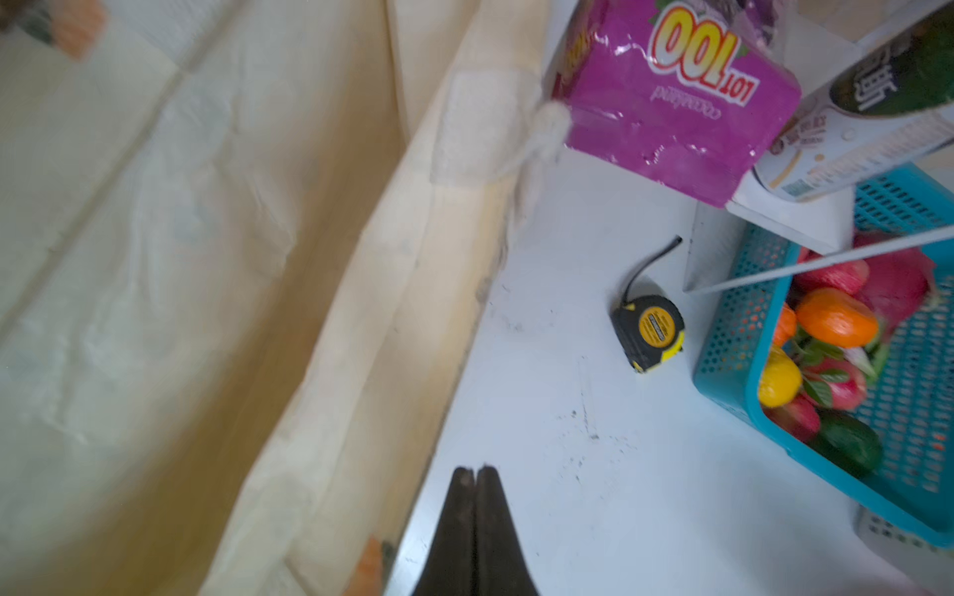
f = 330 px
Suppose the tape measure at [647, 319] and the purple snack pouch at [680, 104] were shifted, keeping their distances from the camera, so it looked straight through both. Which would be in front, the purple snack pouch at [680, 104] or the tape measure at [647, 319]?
the purple snack pouch
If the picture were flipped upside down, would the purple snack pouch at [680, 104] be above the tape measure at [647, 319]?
no
